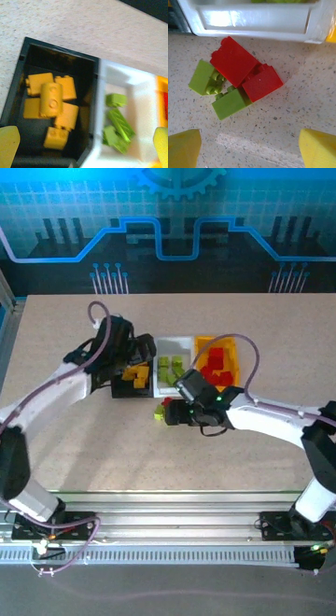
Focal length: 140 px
State the distance between the gripper fingertips and the white bin near <254, 18>. I need it in millimeters. Tell me briefly.
Answer:
About 91 mm straight-line.
